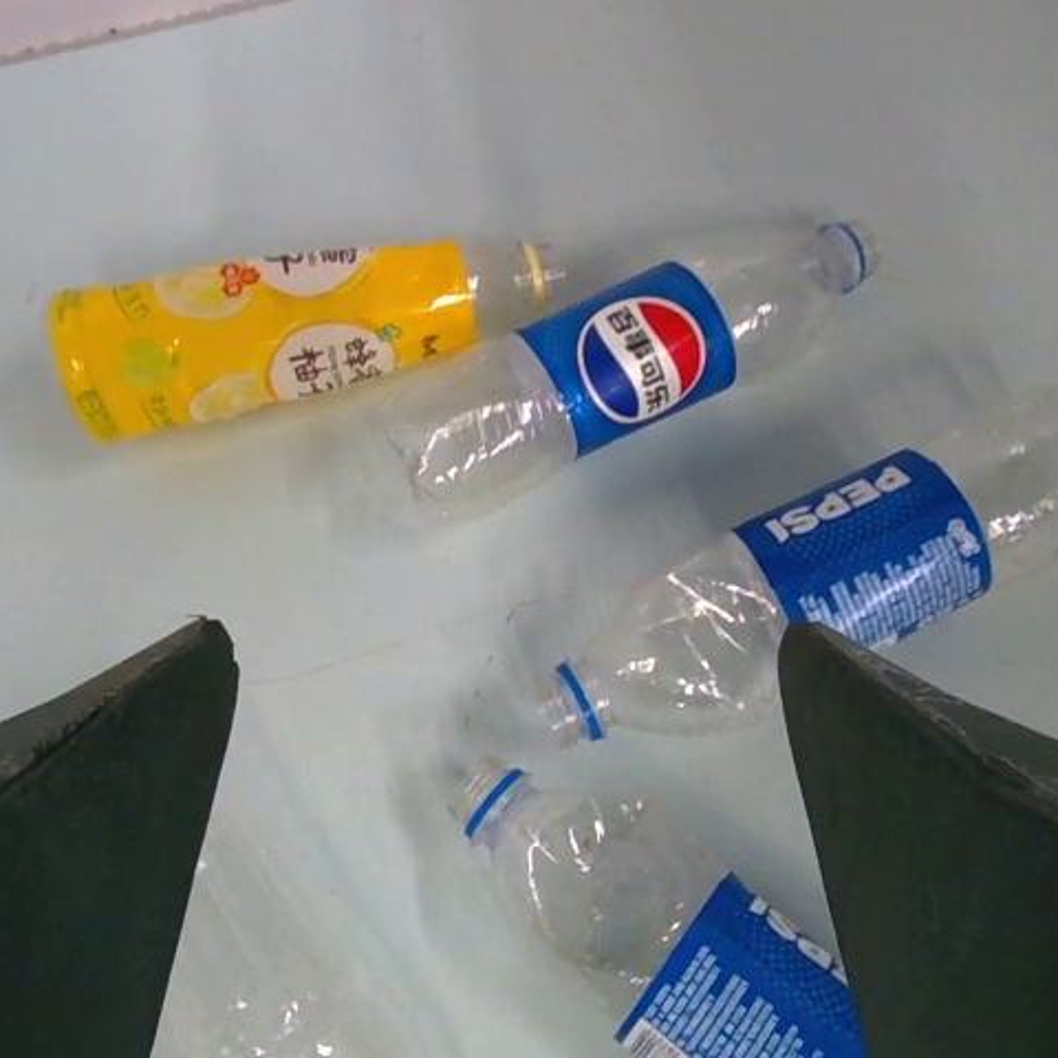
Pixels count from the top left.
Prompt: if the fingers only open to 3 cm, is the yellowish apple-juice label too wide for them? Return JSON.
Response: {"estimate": true}

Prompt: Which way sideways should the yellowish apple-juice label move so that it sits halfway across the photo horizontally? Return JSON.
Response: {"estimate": "right"}

